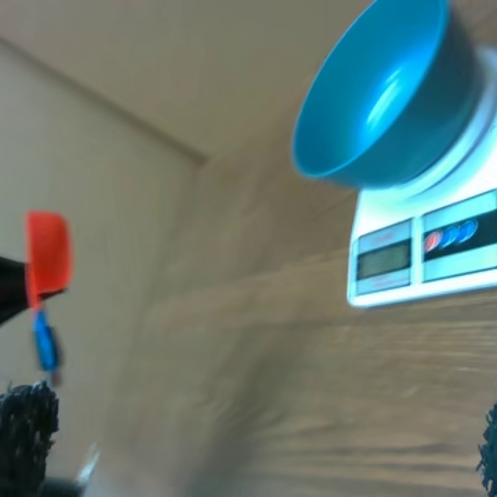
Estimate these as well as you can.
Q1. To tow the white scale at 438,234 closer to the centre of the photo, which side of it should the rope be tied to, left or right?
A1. Left

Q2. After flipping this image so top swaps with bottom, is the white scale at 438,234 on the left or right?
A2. Right

